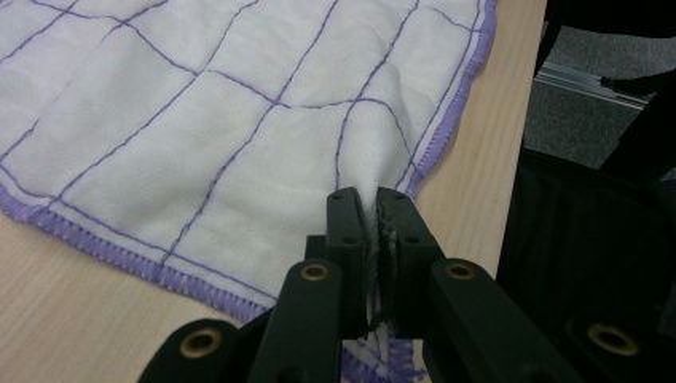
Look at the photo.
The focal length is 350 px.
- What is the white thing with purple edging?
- It is a cloth with purple stitched lines.
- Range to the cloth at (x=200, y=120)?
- 13.7 centimeters
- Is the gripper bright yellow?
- No, the gripper is black.
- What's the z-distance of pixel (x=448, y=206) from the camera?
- 13.4 centimeters
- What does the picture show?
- A black robot gripper is pinching the edge of a white cloth with purple stitching on a light wooden table.
